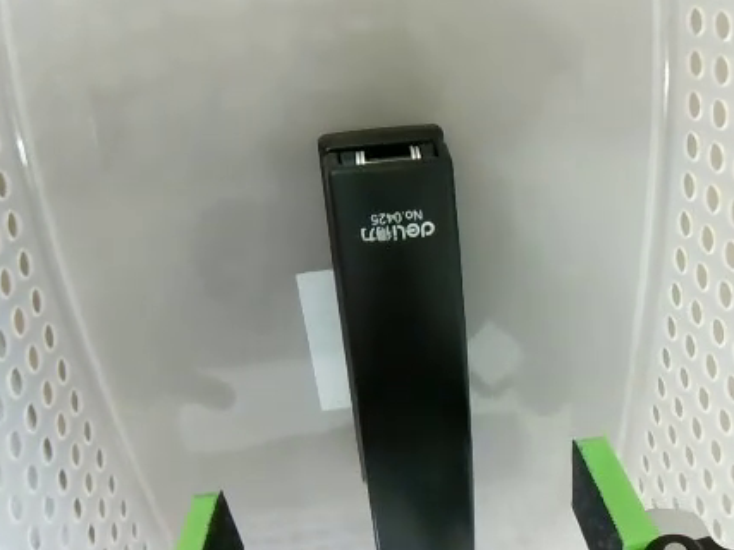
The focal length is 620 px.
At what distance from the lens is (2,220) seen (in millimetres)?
155

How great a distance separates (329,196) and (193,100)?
0.051 m

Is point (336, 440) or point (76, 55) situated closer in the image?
point (76, 55)

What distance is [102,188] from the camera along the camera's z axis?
16.4cm

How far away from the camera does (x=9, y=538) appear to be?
0.142 meters

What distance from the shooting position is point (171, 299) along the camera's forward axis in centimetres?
18.0

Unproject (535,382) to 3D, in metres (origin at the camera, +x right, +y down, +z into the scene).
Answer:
(0.059, 0.037, 0.211)

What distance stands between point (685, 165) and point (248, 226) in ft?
0.417

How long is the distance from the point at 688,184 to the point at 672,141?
1.4 centimetres

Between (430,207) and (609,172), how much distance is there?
2.91 inches

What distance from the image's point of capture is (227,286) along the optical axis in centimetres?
18.1

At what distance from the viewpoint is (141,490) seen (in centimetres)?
20.4

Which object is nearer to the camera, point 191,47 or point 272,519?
point 191,47

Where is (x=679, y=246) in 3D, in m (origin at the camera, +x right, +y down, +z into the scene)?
(0.093, -0.009, 0.170)

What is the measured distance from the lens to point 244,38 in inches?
6.11

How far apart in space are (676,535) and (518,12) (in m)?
0.139

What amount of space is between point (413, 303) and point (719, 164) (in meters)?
0.091

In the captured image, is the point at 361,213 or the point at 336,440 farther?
the point at 336,440

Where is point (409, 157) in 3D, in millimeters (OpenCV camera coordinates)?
(10, -27, 143)

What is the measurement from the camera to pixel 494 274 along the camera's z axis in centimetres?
19.3

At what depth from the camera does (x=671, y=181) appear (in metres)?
0.170
